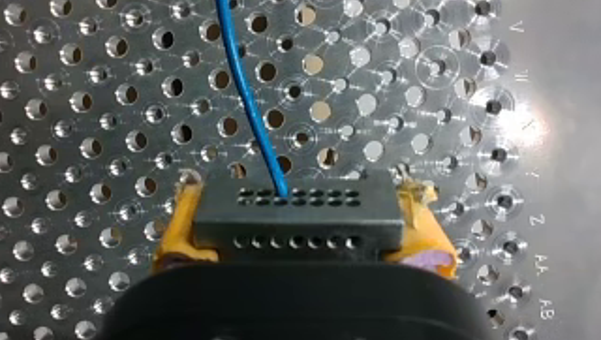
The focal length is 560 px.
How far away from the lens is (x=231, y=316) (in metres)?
0.077

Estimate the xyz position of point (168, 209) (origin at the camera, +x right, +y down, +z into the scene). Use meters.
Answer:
(-0.059, 0.018, 0.249)

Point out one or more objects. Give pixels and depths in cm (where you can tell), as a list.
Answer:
- thin blue cable (243, 79)
- silver perforated metal desk (23, 79): 24.4 cm
- dark grey rectangular connector (295, 211): 11.4 cm

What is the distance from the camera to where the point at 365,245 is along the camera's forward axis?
11.3 cm

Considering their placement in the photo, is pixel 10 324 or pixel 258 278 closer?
pixel 258 278

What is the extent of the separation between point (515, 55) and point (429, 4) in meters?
0.041

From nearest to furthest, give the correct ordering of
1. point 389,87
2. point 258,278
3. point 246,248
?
point 258,278 < point 246,248 < point 389,87

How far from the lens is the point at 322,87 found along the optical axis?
240 mm

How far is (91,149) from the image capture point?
25.1 cm

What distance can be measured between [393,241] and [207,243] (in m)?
0.038

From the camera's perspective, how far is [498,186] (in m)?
0.240

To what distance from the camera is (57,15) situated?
0.240 m

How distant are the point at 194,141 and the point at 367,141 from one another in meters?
0.075

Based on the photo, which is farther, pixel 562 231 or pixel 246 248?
pixel 562 231

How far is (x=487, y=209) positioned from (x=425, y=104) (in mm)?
52

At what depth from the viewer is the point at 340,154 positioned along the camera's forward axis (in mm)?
242

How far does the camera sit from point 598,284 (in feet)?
0.801

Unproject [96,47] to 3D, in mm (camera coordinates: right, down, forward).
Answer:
(-87, -52, 241)
